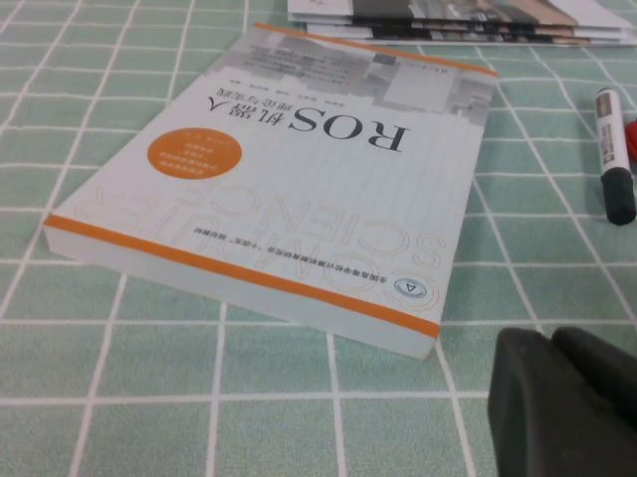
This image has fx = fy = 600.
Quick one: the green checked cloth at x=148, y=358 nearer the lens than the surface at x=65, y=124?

Yes.

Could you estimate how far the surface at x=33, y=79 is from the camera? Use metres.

Around 0.421 metres.

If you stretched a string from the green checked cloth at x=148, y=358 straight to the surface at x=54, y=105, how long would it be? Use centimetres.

Around 22.0 centimetres.

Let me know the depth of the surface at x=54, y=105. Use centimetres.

Around 39.7 centimetres.

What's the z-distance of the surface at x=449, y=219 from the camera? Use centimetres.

Around 31.1 centimetres.

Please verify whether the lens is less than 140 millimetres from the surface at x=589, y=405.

Yes.

